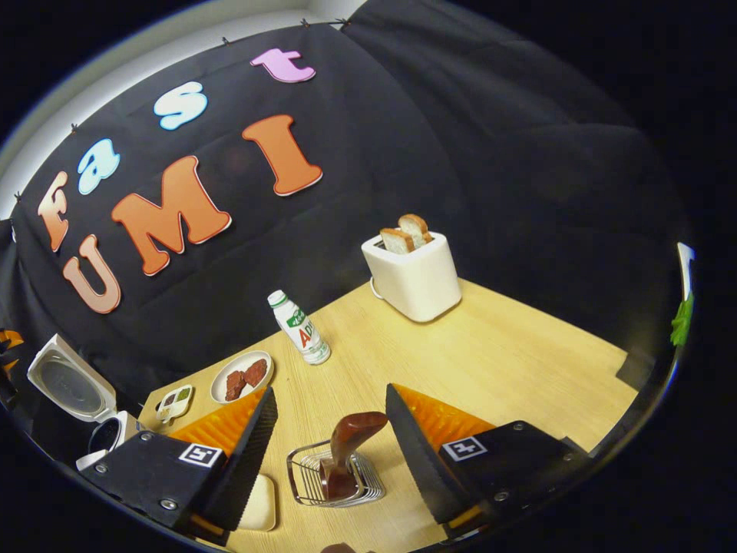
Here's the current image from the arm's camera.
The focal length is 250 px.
What's the depth of the small tray at (174, 404) in this frame in millimeters? 464 mm.
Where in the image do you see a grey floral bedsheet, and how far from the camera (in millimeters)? Not visible.
hey which is further back, point (301, 439) or point (333, 409) Point (333, 409).
Any bottle in view? Yes.
Estimate how far the white toaster at (413, 273) lies from point (459, 332) in the physical scene. (in millimeters) 152 mm.
